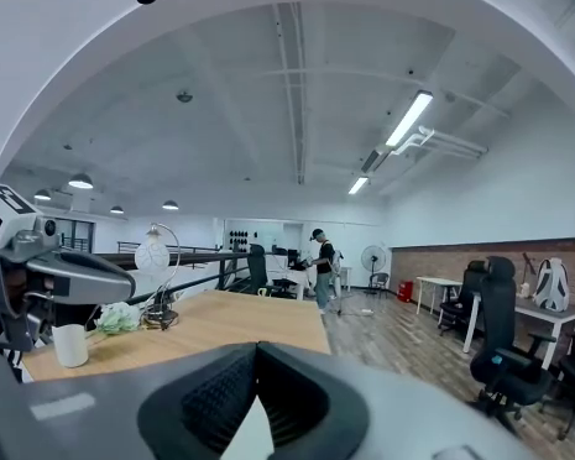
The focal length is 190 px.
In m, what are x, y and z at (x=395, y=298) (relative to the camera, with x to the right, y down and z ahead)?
(3.219, 1.929, 5.013)

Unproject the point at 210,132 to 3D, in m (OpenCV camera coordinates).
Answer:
(-1.645, -2.228, 3.747)

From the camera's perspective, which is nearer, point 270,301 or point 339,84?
point 270,301

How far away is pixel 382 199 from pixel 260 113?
503.2 cm

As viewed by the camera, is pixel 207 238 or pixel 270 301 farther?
pixel 207 238

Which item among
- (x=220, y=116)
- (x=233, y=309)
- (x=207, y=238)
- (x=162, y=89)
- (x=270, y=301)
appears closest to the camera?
(x=233, y=309)

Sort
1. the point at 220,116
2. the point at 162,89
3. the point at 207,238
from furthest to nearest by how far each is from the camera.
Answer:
the point at 207,238 → the point at 220,116 → the point at 162,89

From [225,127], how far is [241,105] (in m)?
0.791

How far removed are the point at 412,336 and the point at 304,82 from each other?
3994mm

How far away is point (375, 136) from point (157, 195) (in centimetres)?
701.1

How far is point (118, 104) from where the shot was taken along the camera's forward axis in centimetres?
232.2

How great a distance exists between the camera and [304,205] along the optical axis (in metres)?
6.285

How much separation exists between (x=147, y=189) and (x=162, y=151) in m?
2.600

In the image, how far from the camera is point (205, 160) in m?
4.944

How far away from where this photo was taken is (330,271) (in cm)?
342.5

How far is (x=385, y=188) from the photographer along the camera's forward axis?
568.9 cm

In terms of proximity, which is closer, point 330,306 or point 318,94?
point 318,94

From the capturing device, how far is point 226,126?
3583mm

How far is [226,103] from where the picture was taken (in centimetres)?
291.4

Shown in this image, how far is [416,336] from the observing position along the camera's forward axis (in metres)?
2.370

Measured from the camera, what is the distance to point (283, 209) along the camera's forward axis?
20.427ft

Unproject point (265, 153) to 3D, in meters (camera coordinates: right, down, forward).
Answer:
(-0.544, -2.010, 4.746)

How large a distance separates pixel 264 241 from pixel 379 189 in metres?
4.097
